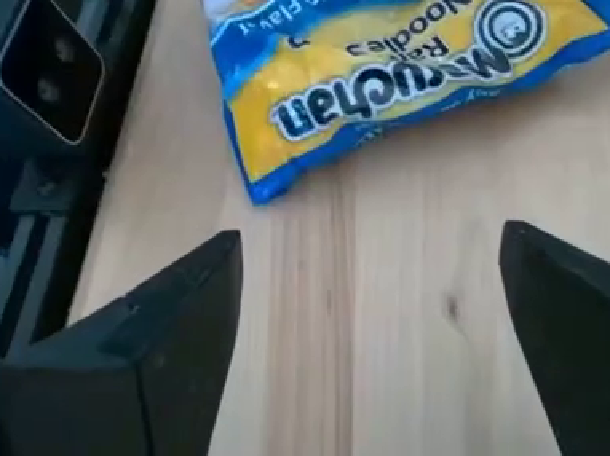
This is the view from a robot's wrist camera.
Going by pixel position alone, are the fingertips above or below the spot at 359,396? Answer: above
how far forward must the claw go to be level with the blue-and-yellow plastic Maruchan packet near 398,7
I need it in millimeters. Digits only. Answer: 89
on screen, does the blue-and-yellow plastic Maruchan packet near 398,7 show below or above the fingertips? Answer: above
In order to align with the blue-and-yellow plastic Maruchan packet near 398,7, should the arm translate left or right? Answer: right
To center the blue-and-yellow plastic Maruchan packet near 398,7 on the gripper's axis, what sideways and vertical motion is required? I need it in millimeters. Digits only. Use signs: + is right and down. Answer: [16, -46]
